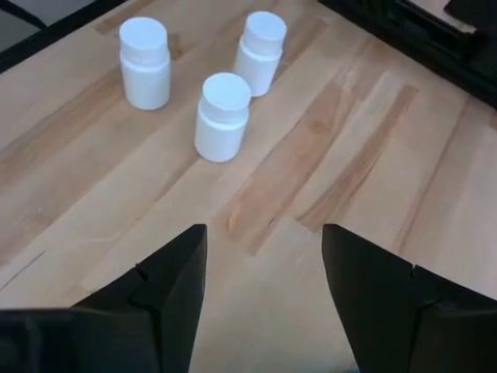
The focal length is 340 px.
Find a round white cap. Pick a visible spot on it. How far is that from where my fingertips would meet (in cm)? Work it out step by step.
Where the fingertips would meet: at (271, 242), depth ≈ 10.9 cm
Round white cap: at (144, 36), depth ≈ 25.5 cm
Ahead = object depth - fingertip depth = 25.5 - 10.9 = 14.6 cm
Right of the fingertips ≈ -8.3 cm
Down from the fingertips ≈ -13.2 cm
Distance = √(ahead² + right² + down²) = √(14.6² + (-8.3)² + (-13.2)²) = 21.4 cm
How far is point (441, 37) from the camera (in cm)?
41.1
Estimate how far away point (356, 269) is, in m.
0.08
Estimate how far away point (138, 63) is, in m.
0.27
